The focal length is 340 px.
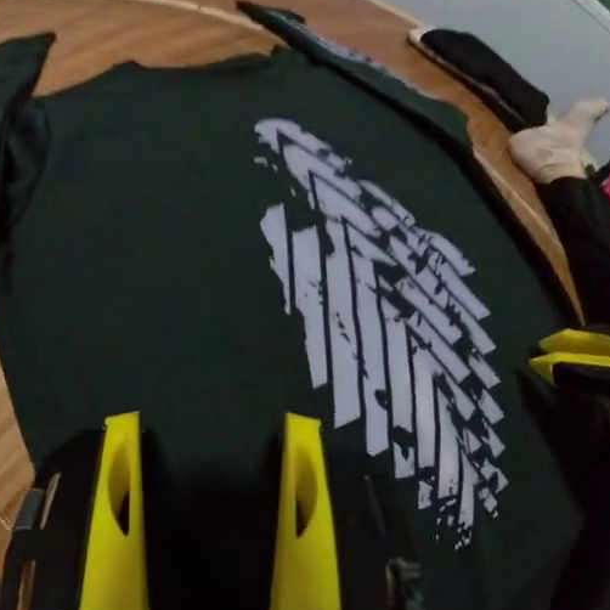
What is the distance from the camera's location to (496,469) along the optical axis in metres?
0.290

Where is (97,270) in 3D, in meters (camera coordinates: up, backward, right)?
(0.037, -0.244, -0.159)

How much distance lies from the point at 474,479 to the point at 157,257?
33.7cm

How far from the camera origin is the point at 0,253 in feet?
0.723

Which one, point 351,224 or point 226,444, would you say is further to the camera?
point 351,224

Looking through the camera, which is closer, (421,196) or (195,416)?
(195,416)

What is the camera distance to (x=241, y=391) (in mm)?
238

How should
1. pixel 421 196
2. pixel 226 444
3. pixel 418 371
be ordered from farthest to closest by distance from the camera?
pixel 421 196, pixel 418 371, pixel 226 444

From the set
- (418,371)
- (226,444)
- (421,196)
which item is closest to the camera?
(226,444)

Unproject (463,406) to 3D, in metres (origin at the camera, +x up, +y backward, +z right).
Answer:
(-0.082, -0.302, 0.151)

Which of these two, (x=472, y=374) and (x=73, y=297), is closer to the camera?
(x=73, y=297)

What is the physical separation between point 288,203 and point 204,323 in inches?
6.00

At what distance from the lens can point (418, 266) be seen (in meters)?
0.354

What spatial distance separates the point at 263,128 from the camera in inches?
15.18

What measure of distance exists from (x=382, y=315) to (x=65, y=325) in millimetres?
261

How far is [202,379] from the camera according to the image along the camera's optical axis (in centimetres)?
23.2

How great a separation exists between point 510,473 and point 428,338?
161 millimetres

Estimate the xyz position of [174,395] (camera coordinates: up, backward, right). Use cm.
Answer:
(-6.0, -22.0, -9.0)

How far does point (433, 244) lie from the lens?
0.378 meters

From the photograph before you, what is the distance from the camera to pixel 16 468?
0.161 meters

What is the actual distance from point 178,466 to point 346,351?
0.522 feet

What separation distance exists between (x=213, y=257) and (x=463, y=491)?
0.296 metres

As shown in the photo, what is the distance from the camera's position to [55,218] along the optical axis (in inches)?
9.93
